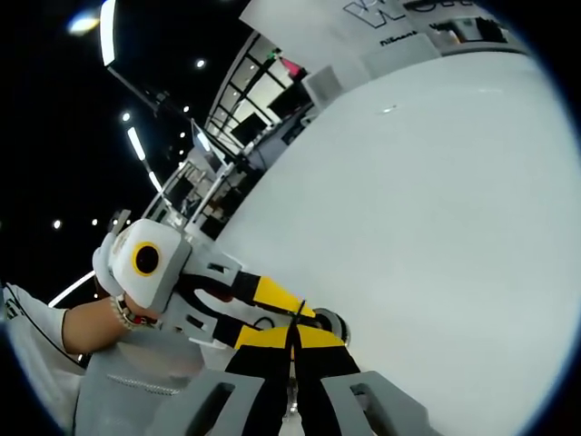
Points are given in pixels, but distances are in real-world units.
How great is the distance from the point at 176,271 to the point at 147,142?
412.2 cm

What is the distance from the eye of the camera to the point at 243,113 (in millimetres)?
3663

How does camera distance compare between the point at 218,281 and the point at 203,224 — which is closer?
the point at 218,281

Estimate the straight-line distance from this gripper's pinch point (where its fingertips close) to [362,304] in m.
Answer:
0.05

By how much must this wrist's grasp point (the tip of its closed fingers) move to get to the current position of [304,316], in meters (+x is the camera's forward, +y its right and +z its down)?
(0.005, 0.004, 0.000)

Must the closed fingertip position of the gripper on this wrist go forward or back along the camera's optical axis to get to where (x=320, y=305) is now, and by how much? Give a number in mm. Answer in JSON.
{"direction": "forward", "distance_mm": 35}

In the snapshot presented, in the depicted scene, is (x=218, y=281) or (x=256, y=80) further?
(x=256, y=80)

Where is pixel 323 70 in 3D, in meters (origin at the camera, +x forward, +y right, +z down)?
(1.187, 0.259, -1.359)

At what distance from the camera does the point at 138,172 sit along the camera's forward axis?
303.1cm

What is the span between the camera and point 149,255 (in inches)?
4.83

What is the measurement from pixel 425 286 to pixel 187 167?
564.3 centimetres

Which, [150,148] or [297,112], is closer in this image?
[297,112]

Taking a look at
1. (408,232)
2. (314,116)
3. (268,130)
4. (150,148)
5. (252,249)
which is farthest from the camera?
(150,148)

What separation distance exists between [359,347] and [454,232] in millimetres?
110

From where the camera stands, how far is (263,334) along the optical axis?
8.7 cm

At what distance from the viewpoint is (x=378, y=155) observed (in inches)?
9.62

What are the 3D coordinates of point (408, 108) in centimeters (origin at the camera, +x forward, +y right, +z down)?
(26.9, 22.5, -24.0)

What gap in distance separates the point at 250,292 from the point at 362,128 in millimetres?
379

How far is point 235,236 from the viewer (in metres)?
0.46

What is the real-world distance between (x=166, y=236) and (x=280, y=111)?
137.08 inches

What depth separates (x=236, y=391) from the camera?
1.71 inches

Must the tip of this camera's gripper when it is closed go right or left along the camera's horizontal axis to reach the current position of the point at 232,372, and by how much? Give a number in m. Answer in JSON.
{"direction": "left", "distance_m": 0.026}

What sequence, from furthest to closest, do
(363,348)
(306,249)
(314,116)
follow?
1. (314,116)
2. (306,249)
3. (363,348)

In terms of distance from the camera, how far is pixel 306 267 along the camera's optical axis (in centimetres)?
20.8

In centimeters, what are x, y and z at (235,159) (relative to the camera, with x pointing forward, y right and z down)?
(75.3, -24.4, -30.6)

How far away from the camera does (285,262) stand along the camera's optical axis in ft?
0.79

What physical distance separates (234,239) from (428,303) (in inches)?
16.50
